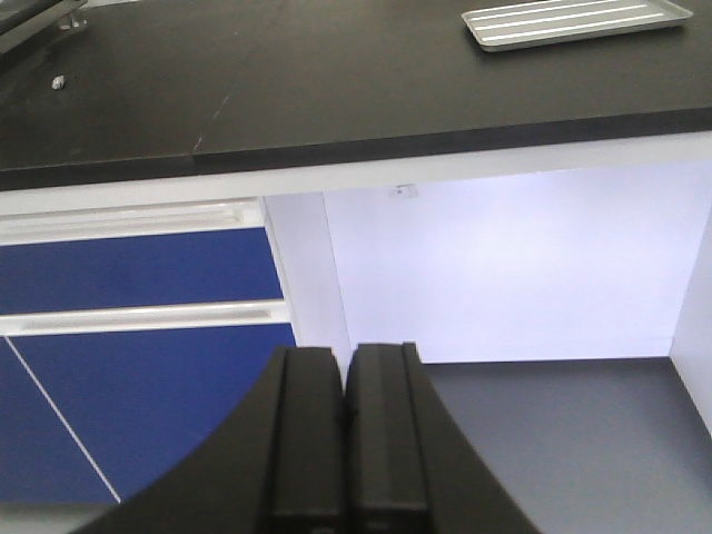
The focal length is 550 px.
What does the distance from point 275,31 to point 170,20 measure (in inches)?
10.87

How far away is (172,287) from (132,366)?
0.179 meters

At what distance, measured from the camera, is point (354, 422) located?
9.4 centimetres

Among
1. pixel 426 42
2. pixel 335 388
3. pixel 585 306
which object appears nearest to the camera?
pixel 335 388

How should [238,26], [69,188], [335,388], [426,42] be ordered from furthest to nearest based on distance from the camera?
[238,26] → [426,42] → [69,188] → [335,388]

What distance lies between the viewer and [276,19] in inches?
35.48

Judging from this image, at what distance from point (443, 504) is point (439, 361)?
48.72 inches

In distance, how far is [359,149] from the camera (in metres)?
0.519

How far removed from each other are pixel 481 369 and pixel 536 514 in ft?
1.066

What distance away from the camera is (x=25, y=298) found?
0.715 metres

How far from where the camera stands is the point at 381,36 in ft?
2.451

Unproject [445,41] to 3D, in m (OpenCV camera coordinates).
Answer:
(0.125, -0.254, 0.692)

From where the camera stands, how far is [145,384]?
801mm

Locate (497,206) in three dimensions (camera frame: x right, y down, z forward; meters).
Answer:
(0.278, -0.068, 1.005)

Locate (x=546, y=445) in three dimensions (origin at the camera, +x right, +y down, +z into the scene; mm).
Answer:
(383, 386, 1056)

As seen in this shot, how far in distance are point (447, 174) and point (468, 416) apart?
0.751 m

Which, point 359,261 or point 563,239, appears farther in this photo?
point 359,261

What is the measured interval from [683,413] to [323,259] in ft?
2.460

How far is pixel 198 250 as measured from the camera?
643mm

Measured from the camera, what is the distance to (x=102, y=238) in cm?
64.2

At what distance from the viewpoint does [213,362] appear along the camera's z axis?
0.759 metres

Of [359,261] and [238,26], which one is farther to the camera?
[359,261]

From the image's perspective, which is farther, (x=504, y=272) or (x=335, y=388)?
(x=504, y=272)
